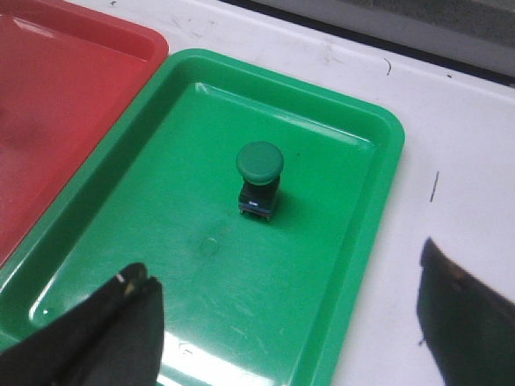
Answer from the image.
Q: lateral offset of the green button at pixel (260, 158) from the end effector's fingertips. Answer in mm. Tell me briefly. 19mm to the left, approximately.
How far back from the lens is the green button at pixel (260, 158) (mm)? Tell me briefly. About 338mm.
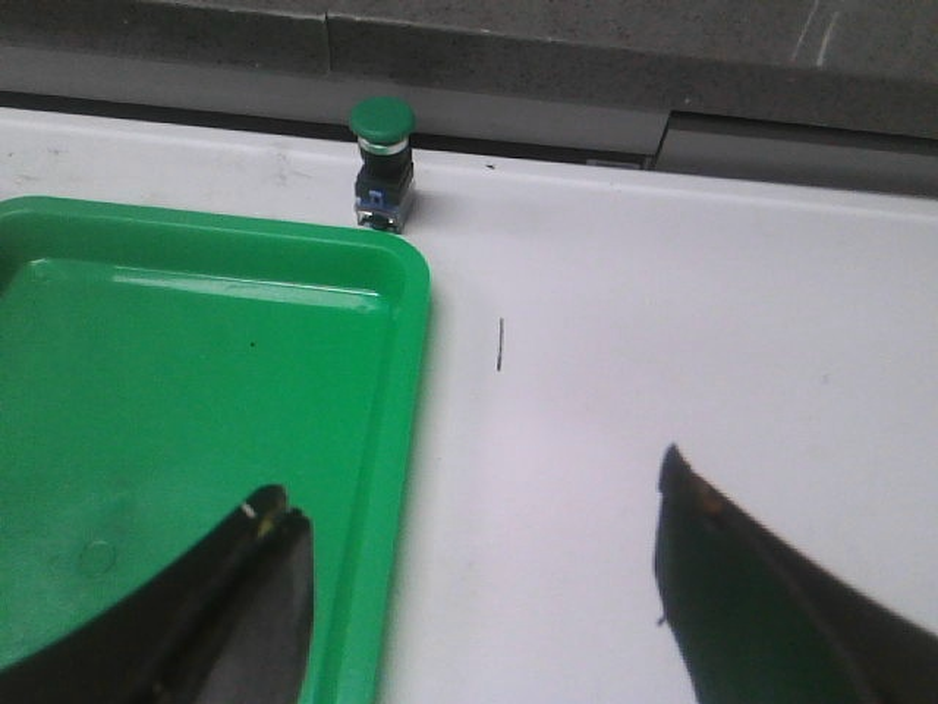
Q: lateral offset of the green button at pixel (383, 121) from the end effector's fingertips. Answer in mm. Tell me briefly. 52mm to the left, approximately.
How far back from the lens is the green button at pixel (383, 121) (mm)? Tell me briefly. About 415mm.
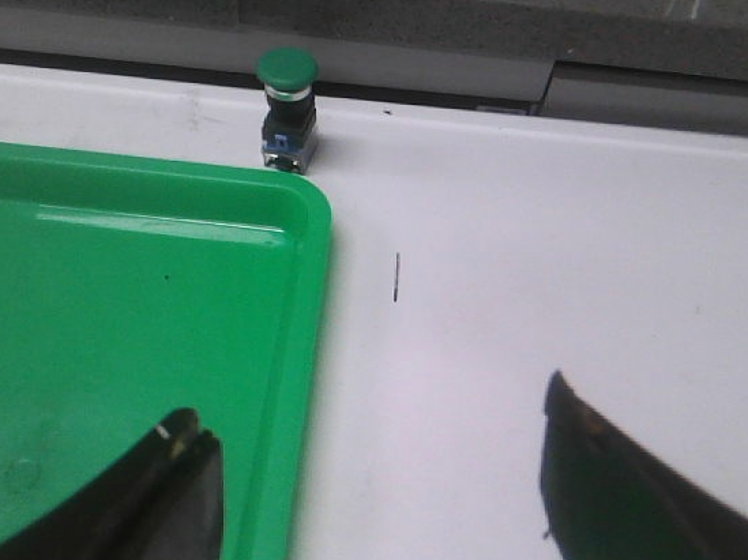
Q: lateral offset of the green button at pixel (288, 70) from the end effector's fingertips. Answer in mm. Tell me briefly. 52mm to the left, approximately.
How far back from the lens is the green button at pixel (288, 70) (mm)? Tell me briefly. About 416mm.
